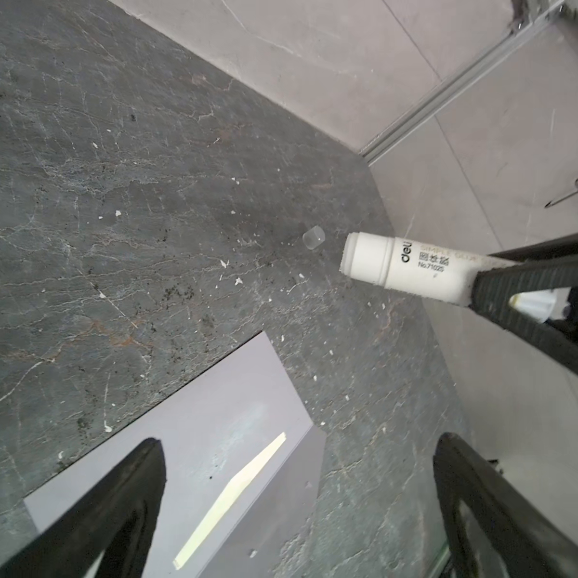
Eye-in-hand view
Query: If the end effector should aim straight at the white glue stick, what in-plane move is needed?
Result: 5.8 cm to the right, 2.2 cm up
Query: tcp to the white glue stick along the approach axis, how far
Result: ~7.3 cm
